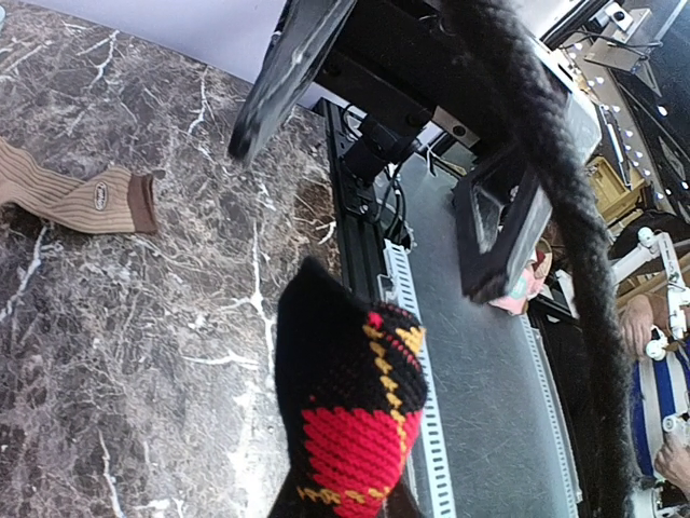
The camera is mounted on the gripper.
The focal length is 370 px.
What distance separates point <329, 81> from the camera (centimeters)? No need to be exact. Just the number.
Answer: 14
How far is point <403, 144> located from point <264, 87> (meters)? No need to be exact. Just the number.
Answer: 0.46
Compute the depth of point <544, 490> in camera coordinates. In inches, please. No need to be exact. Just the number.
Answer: 18
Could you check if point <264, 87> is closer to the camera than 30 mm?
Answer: No
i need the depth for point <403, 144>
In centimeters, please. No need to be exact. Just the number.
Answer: 50
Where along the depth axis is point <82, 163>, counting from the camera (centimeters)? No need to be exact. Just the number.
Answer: 32
